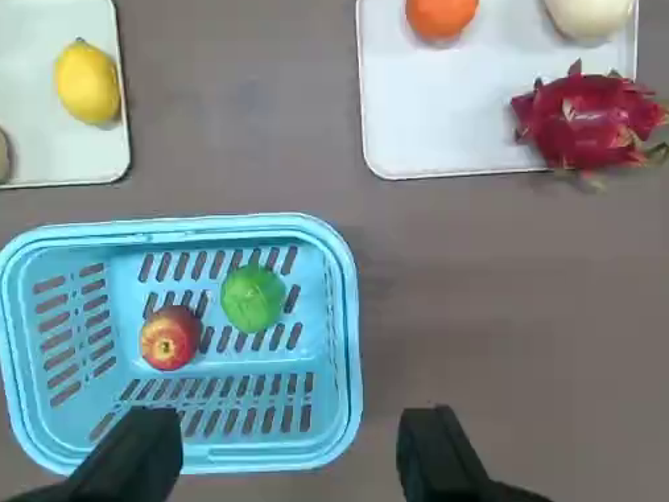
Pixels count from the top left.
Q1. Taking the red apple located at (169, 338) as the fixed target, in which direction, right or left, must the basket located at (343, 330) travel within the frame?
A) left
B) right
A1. A) left

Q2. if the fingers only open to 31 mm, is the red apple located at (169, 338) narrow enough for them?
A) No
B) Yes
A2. A) No

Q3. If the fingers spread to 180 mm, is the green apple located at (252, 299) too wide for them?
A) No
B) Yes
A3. A) No

